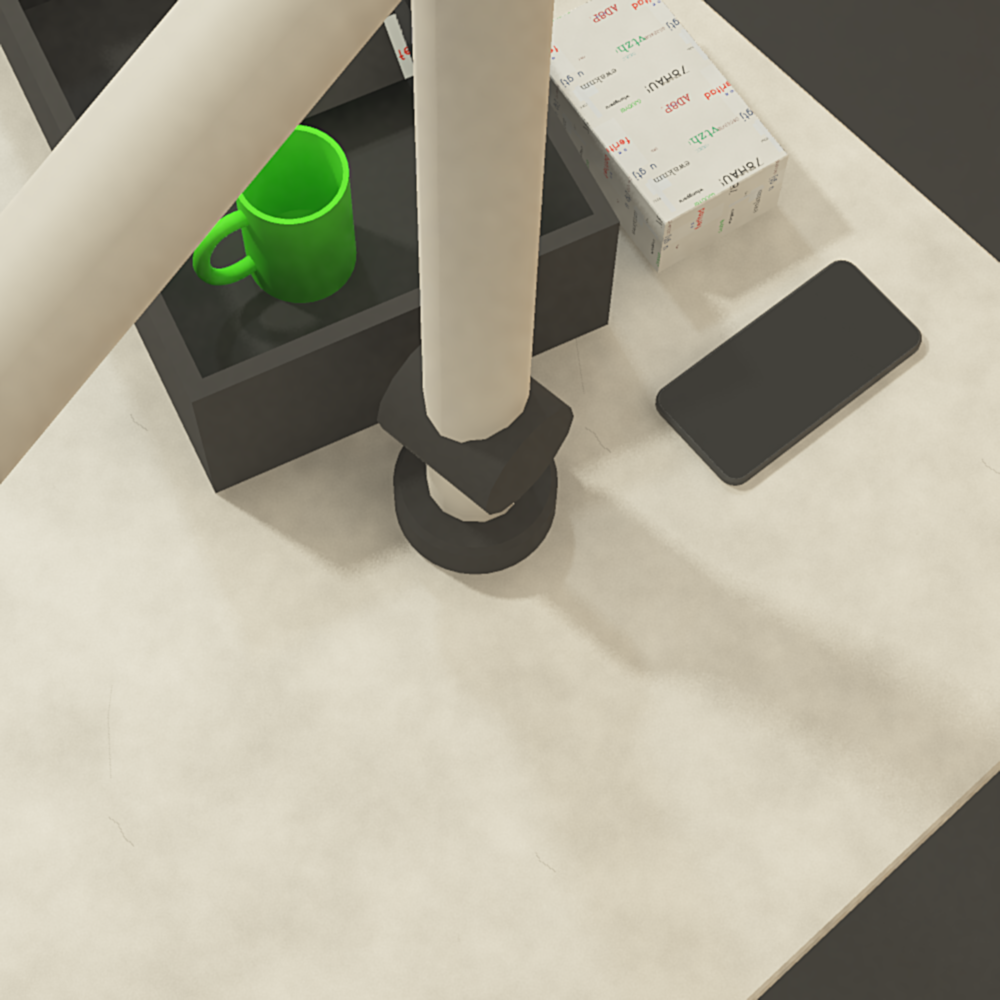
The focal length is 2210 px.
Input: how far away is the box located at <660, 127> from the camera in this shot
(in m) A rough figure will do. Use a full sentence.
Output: Seen from the camera, the box located at <660, 127> lies at a depth of 1.3 m.
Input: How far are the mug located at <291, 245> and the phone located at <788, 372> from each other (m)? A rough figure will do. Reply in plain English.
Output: Straight-line distance, the mug located at <291, 245> to the phone located at <788, 372>: 0.3 m.
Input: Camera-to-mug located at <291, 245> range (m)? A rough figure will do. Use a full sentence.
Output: Measured from the camera, the mug located at <291, 245> is 1.3 m away.
